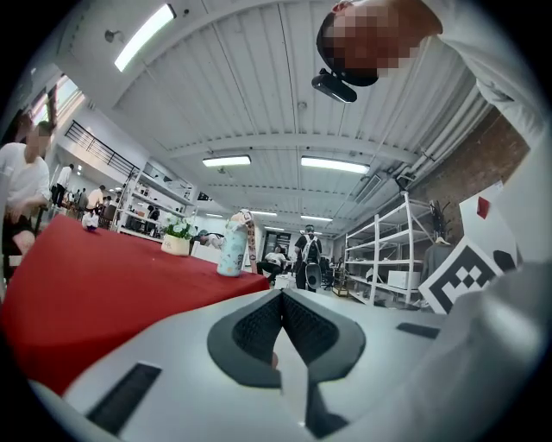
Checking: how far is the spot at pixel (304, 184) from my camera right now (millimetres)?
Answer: 3497 mm
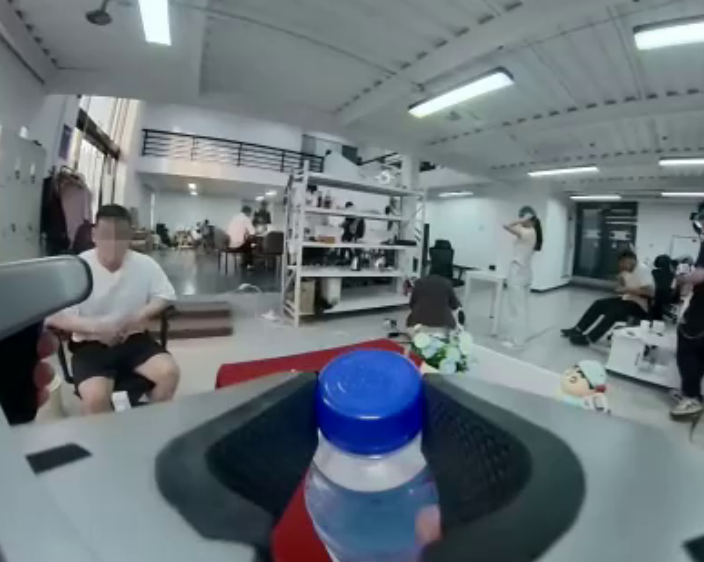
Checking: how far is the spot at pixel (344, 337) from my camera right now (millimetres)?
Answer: 3093 mm
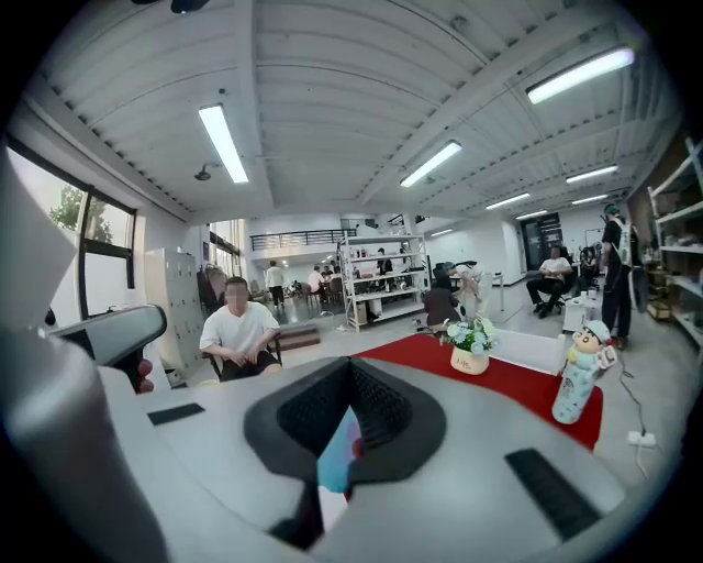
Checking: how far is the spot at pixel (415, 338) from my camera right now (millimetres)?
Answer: 782 mm
